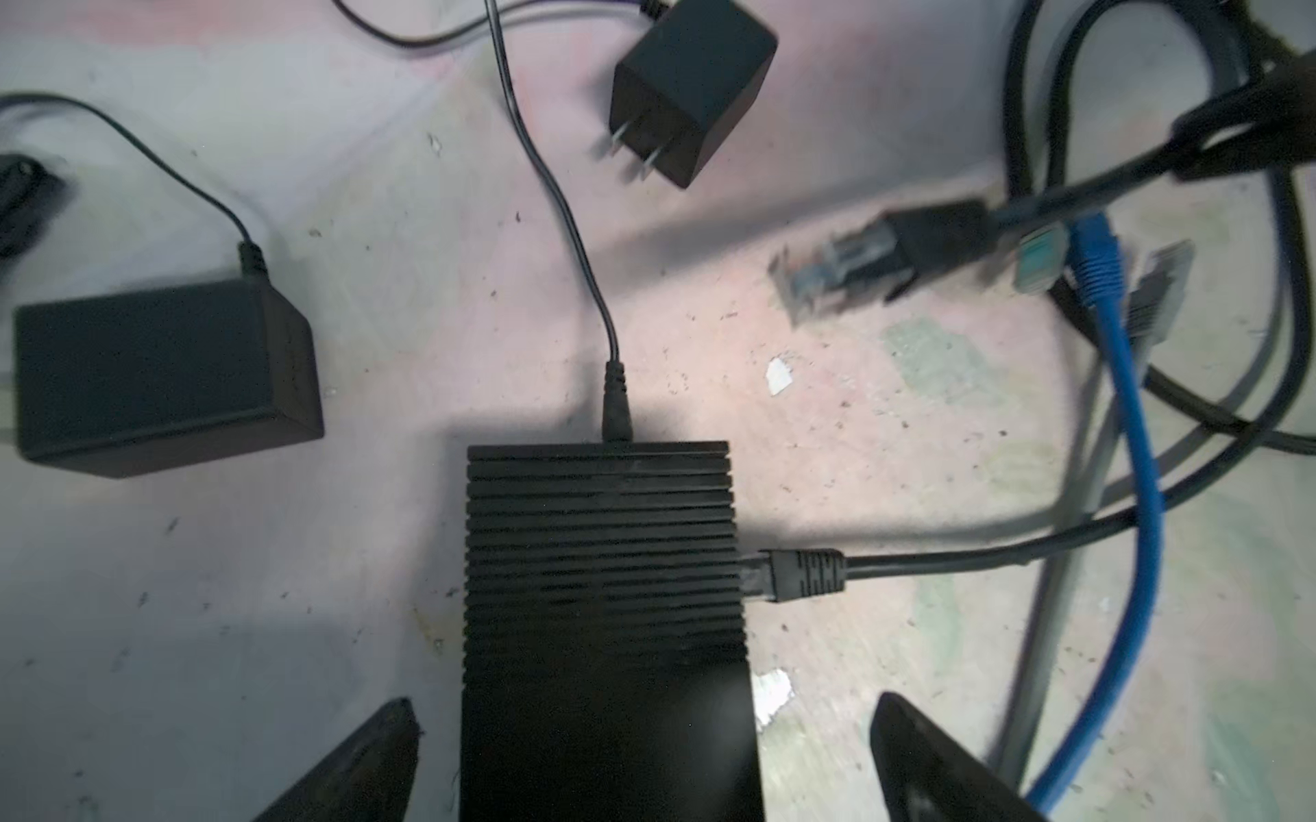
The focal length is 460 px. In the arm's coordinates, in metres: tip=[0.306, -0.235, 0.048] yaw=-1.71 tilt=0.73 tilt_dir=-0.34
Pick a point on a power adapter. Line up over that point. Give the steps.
Power adapter: at (687, 81)
Going straight down, the gripper lands at: (627, 702)
Error right in the image ≈ 0.018 m
Error up in the image ≈ 0.166 m
Image right, in the arm's axes = (cos(yaw), sin(yaw)) = (cos(-1.71), sin(-1.71)) = (-0.139, -0.990)
Image up, in the arm's axes = (-sin(yaw), cos(yaw)) = (0.990, -0.139)
Move = error right × image right + error up × image up = 0.018 × (-0.139, -0.990) + 0.166 × (0.990, -0.139) = (0.162, -0.041) m
Goal = tip + move = (0.306, -0.235) + (0.162, -0.041) = (0.468, -0.276) m
Length of the move = √(0.162² + (-0.041)²) = 0.167 m
Lined up to begin with (within 0.02 m)? 0.167 ≥ 0.02, so no
